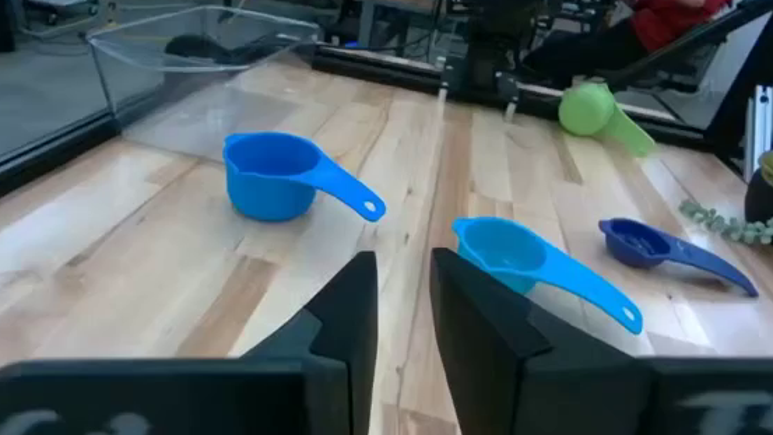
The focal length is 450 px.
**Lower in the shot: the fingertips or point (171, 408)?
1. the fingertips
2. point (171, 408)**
2. point (171, 408)

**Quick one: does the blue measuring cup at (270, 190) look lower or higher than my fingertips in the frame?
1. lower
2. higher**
2. higher

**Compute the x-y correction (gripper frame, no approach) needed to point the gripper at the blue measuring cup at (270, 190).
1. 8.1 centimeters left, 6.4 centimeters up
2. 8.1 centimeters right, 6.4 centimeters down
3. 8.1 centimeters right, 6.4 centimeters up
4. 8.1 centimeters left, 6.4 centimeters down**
4. 8.1 centimeters left, 6.4 centimeters down

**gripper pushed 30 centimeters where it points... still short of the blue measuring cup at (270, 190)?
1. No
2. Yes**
1. No

